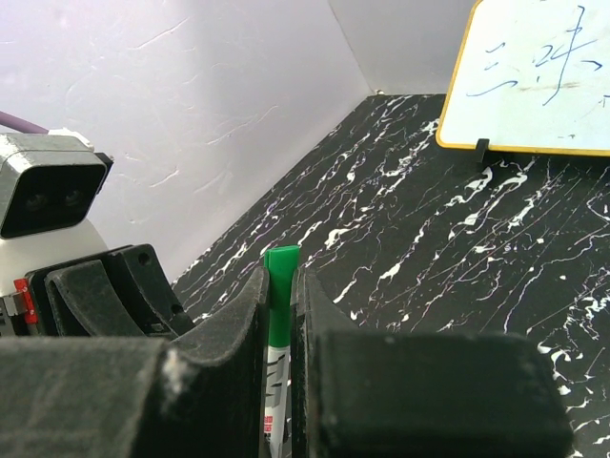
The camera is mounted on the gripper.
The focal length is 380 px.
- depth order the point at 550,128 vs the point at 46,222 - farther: The point at 550,128.
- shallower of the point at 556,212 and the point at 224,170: The point at 556,212.
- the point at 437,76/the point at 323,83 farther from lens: The point at 323,83.
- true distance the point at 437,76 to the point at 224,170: 43.3 cm.
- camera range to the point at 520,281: 35.0 cm.
